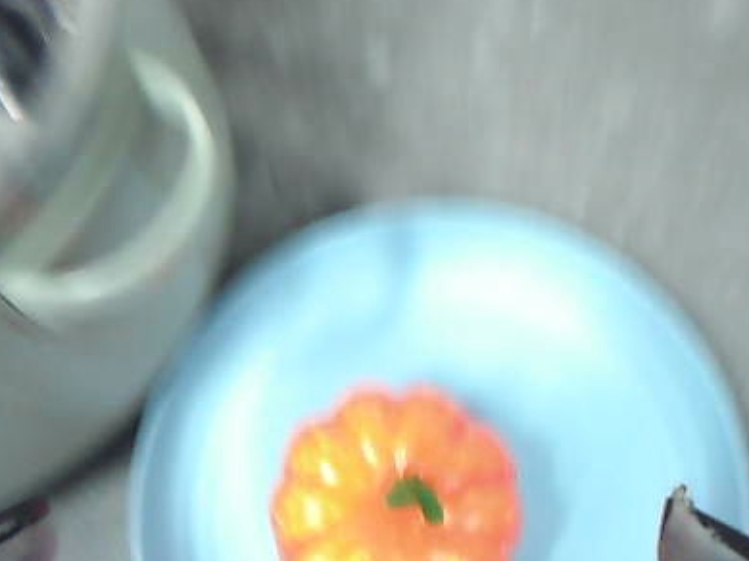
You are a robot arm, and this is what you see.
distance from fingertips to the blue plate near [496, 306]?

19.8 centimeters

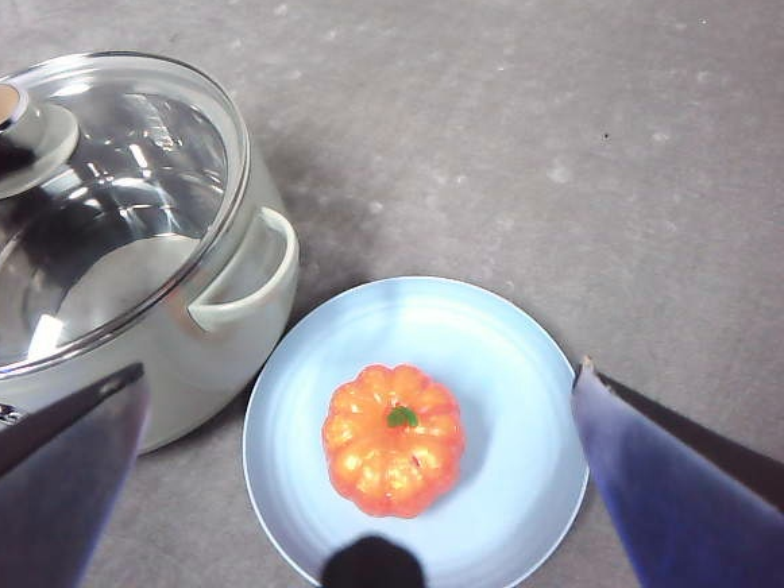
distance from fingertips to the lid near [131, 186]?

36.3 centimeters

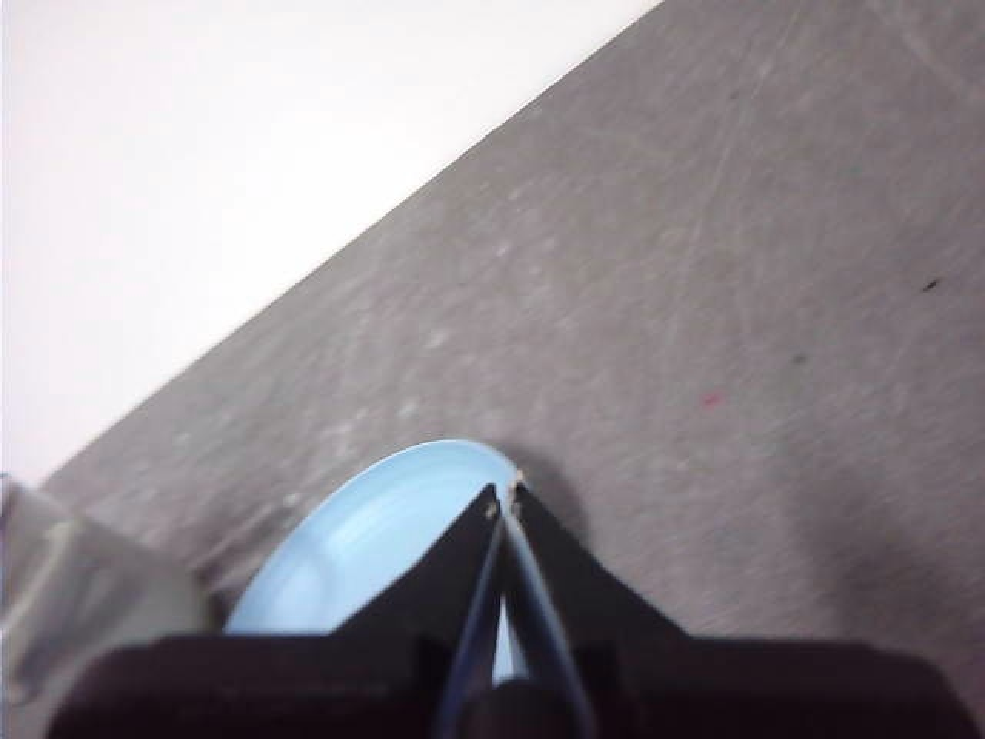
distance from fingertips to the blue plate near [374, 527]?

24.8 centimeters

